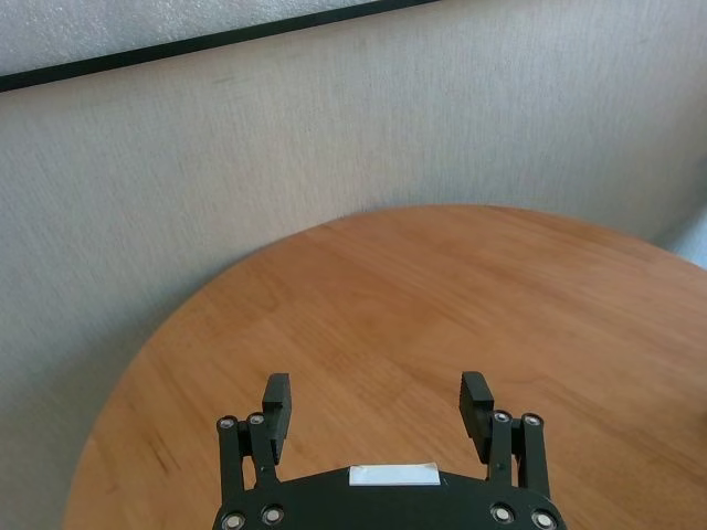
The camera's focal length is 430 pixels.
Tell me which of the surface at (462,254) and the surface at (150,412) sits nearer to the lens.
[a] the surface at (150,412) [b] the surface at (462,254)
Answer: [a] the surface at (150,412)
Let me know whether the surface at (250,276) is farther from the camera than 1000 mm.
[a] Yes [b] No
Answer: [b] No
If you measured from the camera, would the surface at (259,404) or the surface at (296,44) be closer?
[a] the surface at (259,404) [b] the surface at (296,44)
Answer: [a] the surface at (259,404)
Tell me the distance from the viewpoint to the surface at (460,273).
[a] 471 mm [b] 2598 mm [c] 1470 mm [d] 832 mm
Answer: [a] 471 mm
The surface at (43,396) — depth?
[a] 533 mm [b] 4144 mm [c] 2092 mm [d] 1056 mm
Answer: [a] 533 mm
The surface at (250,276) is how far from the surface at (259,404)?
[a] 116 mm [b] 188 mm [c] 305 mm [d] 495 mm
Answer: [b] 188 mm
